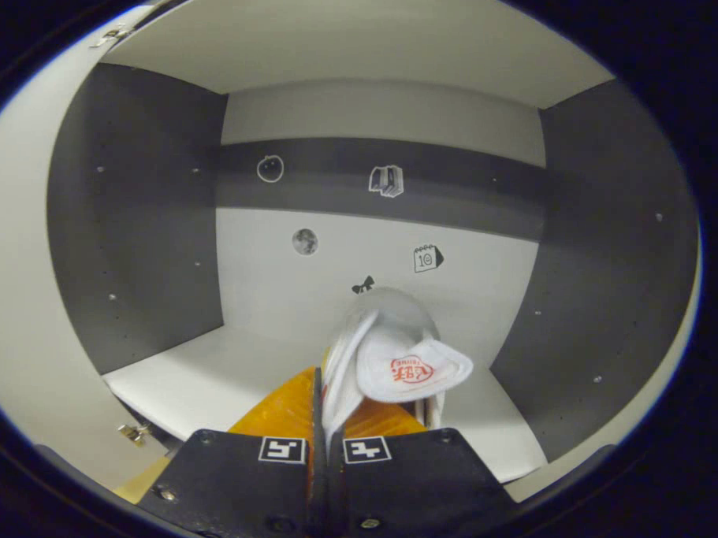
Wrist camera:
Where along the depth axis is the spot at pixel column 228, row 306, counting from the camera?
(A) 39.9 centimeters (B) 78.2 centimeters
A
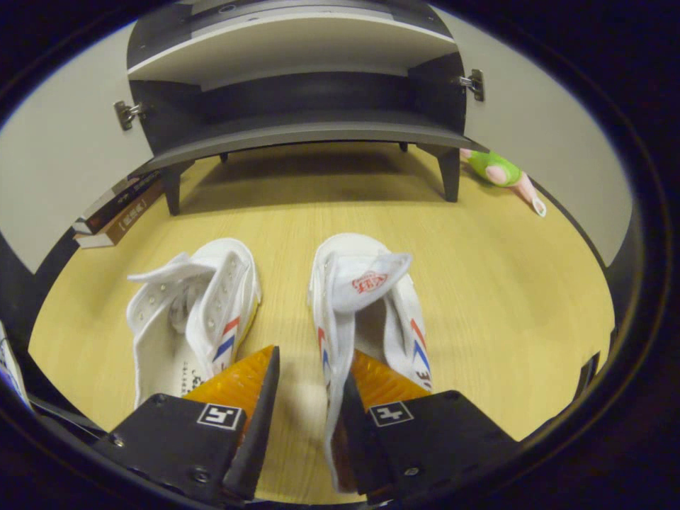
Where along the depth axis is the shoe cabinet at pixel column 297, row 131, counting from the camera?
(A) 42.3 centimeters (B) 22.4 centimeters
B
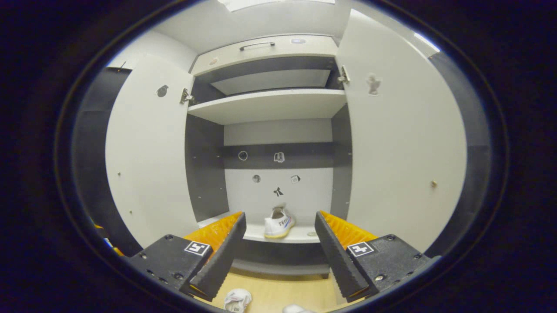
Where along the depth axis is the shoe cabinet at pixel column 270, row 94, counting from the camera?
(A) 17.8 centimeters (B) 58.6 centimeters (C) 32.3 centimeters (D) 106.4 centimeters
C
